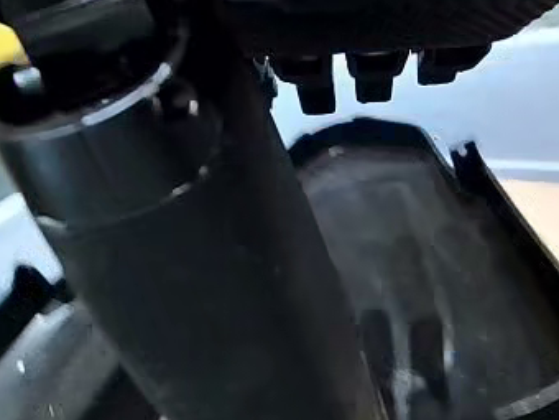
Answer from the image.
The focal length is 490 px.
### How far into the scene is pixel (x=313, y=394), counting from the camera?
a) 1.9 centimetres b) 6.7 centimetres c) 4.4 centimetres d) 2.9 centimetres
b) 6.7 centimetres

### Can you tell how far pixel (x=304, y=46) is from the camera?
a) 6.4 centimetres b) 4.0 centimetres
a) 6.4 centimetres

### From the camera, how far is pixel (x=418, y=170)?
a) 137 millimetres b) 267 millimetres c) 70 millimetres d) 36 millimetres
b) 267 millimetres

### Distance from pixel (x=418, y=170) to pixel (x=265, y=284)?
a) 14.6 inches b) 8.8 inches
b) 8.8 inches

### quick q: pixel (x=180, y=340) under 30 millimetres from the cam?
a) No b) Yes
a) No

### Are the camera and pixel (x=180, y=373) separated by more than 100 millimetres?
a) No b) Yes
a) No

